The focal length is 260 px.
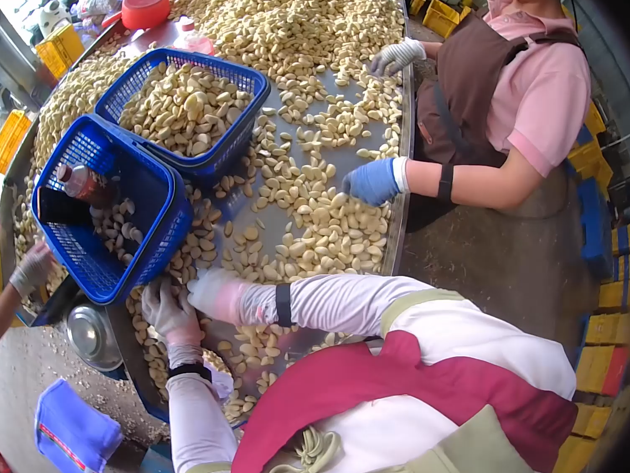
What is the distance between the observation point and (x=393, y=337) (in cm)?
27.5

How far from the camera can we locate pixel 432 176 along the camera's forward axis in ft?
1.309

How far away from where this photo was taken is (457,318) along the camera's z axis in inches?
8.68

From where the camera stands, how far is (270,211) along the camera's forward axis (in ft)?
1.712

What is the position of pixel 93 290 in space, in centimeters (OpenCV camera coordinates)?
(-32.3, 8.1, 26.6)

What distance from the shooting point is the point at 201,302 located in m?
0.379

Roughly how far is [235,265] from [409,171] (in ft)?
1.210

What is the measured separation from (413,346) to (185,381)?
35.0cm

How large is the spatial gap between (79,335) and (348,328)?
1.844 ft

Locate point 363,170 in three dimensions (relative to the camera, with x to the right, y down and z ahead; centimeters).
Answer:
(9.5, -12.5, 47.6)

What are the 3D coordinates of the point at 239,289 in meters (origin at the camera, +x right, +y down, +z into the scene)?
(-0.116, 0.083, 0.380)

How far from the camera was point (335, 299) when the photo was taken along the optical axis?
0.349 m

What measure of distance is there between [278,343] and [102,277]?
35.4cm

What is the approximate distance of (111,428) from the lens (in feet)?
2.443

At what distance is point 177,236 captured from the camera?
0.385 m

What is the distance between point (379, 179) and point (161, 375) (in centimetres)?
59.7

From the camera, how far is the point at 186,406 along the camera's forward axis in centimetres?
29.5

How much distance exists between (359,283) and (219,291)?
215 mm
